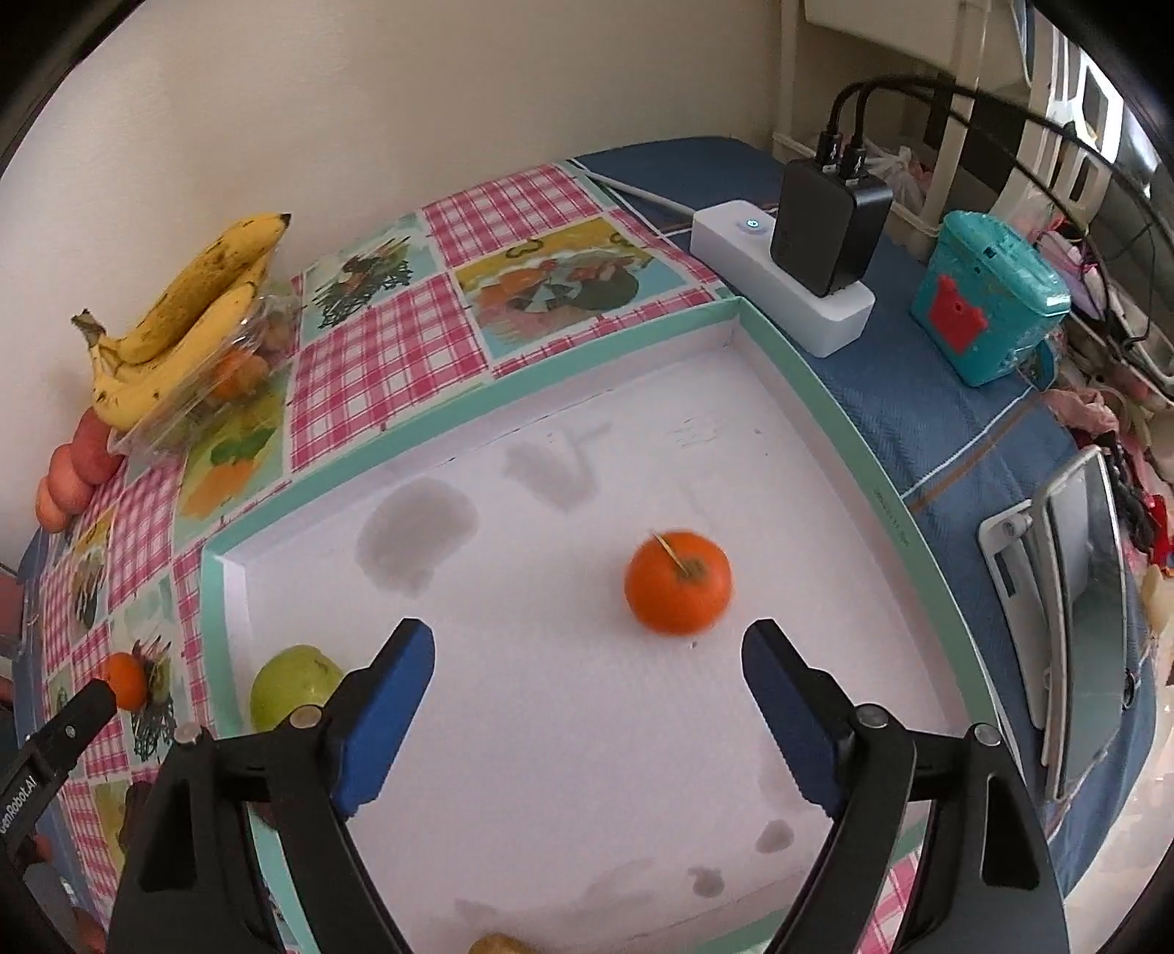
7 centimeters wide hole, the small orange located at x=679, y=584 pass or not Yes
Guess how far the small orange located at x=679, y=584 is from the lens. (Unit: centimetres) 13.4
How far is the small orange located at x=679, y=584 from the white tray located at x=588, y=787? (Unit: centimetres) 8.1
